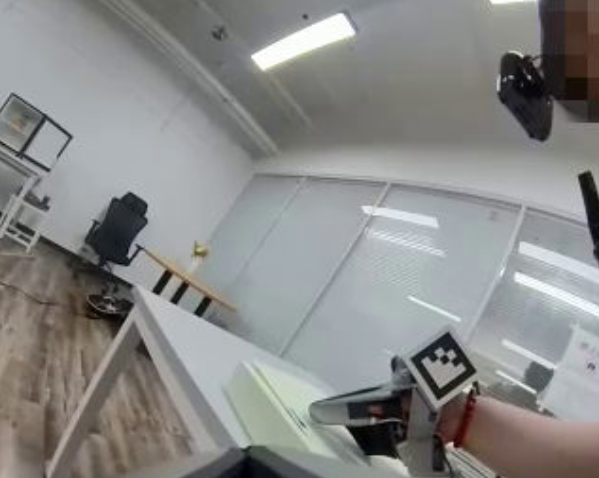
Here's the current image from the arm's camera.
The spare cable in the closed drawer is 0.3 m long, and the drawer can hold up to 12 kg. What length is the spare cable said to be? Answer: 0.3 m
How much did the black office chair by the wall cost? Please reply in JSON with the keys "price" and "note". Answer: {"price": null, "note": "The photo can't show what the chair cost."}
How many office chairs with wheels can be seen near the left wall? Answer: Just one
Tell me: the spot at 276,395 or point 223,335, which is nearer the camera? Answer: the spot at 276,395
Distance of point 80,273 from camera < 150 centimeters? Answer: no
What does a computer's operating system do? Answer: It manages the computer's hardware and lets other programs run on it.
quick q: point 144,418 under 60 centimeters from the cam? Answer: no
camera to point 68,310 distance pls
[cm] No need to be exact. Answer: 160 centimeters
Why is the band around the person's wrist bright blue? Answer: It's red, not blue.
